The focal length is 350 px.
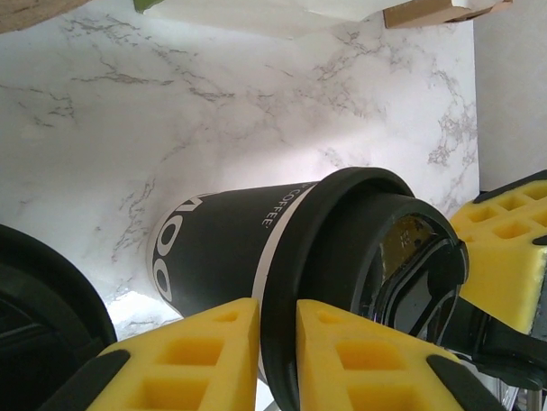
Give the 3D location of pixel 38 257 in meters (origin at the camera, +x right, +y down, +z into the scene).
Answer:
(-0.058, 0.013, 0.087)

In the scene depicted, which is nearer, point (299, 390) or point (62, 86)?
point (299, 390)

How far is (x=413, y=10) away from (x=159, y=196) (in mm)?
271

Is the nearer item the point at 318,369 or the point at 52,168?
the point at 318,369

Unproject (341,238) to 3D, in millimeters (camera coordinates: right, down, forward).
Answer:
(19, 9, 96)

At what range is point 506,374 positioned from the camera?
11.94 inches

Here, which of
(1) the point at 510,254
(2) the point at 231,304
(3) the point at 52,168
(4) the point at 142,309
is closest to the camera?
(2) the point at 231,304

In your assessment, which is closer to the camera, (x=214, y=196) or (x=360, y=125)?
(x=214, y=196)

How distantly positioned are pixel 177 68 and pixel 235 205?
9.2cm

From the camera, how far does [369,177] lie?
0.113 metres

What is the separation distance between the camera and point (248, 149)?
0.219 meters

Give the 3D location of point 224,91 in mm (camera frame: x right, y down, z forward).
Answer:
(-28, -66, 203)

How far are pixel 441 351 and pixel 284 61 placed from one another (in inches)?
8.28

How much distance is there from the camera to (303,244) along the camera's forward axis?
9.3 cm

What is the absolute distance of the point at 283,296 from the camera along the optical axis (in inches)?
3.53

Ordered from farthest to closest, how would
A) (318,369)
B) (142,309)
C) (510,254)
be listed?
(142,309), (510,254), (318,369)

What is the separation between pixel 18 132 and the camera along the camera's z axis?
137mm

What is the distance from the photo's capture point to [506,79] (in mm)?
535

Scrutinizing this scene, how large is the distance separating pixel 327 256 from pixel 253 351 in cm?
3.1

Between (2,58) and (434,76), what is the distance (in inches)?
16.04

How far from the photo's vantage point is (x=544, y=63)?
0.499m

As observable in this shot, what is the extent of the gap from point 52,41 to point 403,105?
1.010 feet

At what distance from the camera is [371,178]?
0.114 meters
